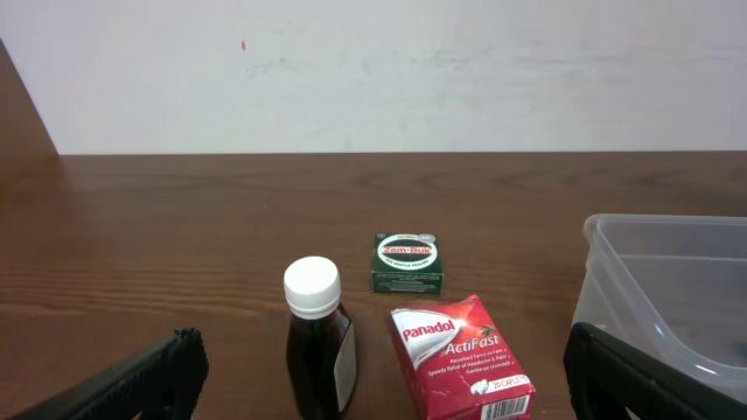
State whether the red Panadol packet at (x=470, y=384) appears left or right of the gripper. I'm going with right.
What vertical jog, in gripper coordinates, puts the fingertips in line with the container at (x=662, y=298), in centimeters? Shift 11.3 centimeters down.
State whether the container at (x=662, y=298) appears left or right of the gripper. I'm going with right.
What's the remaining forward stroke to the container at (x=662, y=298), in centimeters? Something like 15.7 centimeters.
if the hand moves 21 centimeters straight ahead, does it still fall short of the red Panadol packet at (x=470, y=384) no
